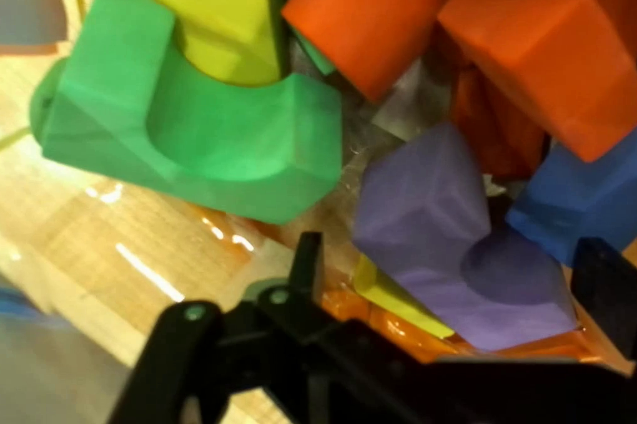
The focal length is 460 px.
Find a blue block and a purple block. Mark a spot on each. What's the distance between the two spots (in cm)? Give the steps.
Blue block: at (600, 198), depth ~ 14.0 cm
Purple block: at (478, 273), depth ~ 14.5 cm
Offset across the image ~ 4.3 cm
Depth offset = 14.5 - 14.0 = 0.5 cm
Straight-line distance = sqrt(offset across the image**2 + depth offset**2) = sqrt(4.3**2 + 0.5**2) = 4.3 cm
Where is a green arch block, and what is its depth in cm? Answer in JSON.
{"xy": [231, 147], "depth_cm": 13.3}
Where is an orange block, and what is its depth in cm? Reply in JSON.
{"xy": [361, 14], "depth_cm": 11.2}
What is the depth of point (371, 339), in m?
0.091
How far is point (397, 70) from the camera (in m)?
0.126
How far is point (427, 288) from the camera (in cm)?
14.1
